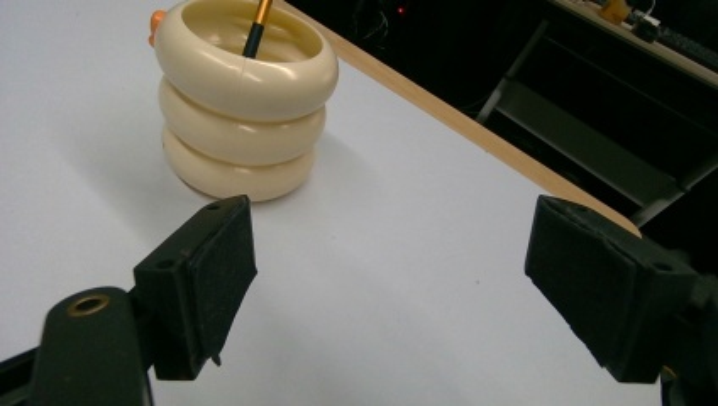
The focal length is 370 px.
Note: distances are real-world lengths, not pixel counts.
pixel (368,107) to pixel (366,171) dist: 10.5 cm
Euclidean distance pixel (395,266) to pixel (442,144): 17.7 cm
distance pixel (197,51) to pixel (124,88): 15.5 cm
